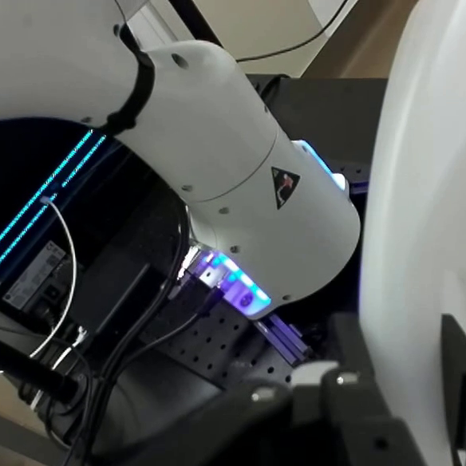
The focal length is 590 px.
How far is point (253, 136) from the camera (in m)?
0.480
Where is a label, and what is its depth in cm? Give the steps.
Position in the image: (26, 286)
Opposite edges: (10, 305), (58, 246)
Size in pixels = √((58 − 10)² + (305 − 246)²) = 76 px
Physical size ≈ 10.0 cm
Distance = focal length × physical size / size in pixels = 590 × 10.0 / 76 = 77.6 cm
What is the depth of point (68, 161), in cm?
79.6
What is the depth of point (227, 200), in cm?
49.7
